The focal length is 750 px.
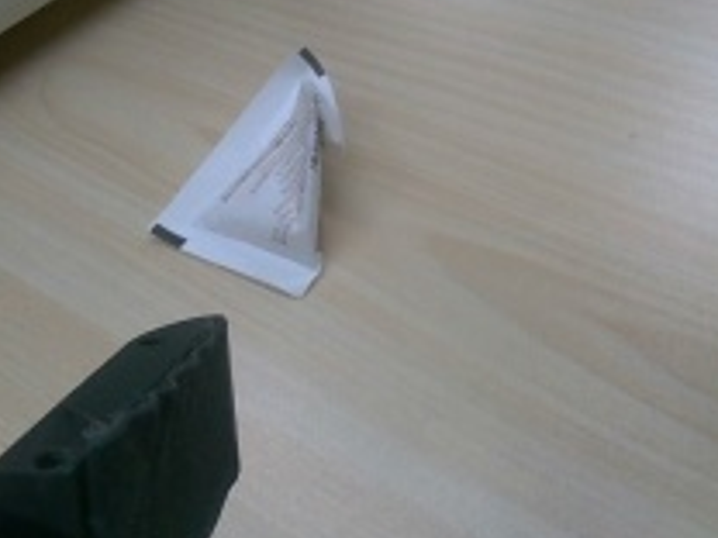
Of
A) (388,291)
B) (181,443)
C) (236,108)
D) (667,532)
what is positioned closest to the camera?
(181,443)

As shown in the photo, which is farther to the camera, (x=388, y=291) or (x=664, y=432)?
(x=388, y=291)

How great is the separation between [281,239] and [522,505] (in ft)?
0.296

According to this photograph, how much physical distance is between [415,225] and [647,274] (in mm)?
61

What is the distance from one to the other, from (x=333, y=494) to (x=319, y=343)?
0.039m

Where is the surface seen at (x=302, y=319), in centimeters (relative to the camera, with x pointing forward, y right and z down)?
(18.5, -1.3, 1.2)

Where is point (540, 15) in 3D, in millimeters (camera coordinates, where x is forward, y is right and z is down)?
(262, 64, -89)

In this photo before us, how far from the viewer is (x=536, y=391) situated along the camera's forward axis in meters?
0.164

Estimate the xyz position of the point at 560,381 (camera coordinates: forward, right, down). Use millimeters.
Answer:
(165, 46, 25)

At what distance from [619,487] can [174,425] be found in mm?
102

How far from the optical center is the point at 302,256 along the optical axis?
19.4 centimetres

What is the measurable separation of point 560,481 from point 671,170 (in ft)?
0.334

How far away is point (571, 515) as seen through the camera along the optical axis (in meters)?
0.144

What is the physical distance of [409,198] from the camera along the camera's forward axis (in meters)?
0.209

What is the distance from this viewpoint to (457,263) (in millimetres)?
191

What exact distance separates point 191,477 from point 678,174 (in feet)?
0.553

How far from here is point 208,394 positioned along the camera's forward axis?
0.291 feet

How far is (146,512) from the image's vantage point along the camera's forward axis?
0.075m

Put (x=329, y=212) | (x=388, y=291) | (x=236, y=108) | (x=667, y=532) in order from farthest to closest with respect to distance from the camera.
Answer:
(x=236, y=108) → (x=329, y=212) → (x=388, y=291) → (x=667, y=532)

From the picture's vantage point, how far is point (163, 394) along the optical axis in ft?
0.258

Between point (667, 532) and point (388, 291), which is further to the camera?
point (388, 291)

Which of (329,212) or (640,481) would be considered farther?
(329,212)

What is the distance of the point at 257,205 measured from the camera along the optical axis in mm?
201
